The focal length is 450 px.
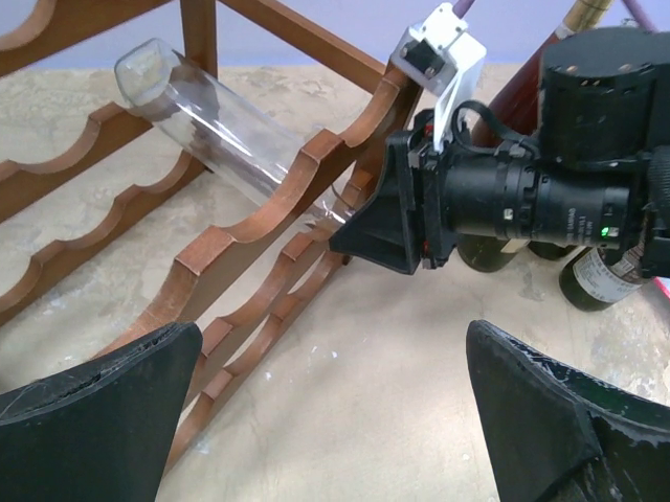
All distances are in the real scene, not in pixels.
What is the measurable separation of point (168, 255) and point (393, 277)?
0.836 feet

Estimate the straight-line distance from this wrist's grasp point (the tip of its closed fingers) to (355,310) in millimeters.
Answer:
358

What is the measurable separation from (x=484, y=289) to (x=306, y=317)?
0.743ft

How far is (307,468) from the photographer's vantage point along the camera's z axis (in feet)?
1.335

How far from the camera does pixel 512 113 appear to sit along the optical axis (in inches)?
18.61

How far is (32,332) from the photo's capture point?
16.83 inches

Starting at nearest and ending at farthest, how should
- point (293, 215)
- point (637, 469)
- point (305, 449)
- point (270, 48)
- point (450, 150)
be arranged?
point (637, 469), point (293, 215), point (450, 150), point (305, 449), point (270, 48)

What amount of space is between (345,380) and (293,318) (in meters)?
0.083

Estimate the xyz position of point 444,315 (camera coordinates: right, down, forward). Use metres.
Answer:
(0.128, 0.075, 0.520)

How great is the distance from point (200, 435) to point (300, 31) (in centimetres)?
35.4

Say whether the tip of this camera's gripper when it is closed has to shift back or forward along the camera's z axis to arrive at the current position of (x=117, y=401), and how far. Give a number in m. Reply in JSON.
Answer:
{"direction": "back", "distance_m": 0.048}

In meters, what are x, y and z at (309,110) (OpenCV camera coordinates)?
(-0.037, -0.207, 0.665)

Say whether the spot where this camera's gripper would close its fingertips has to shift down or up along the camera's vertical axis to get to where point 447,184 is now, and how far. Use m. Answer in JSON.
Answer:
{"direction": "up", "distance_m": 0.069}

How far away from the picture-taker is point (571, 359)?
0.518m

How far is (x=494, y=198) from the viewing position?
0.272m

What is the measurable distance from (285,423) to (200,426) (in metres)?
0.079

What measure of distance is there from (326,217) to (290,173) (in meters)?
0.109

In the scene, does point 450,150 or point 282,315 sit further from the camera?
point 282,315

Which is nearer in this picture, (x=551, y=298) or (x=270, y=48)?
(x=551, y=298)

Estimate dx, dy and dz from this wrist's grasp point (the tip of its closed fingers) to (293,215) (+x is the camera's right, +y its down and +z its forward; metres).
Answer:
(-0.022, -0.047, 0.116)

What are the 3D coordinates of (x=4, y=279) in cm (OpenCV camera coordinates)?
(-32.3, 2.8, 44.9)

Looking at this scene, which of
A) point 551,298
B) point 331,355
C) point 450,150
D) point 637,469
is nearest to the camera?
point 637,469

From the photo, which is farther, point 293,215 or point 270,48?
point 270,48

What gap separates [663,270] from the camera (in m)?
0.229

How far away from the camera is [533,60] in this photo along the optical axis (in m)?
0.443

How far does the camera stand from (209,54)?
437 mm

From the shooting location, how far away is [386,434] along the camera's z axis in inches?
17.14
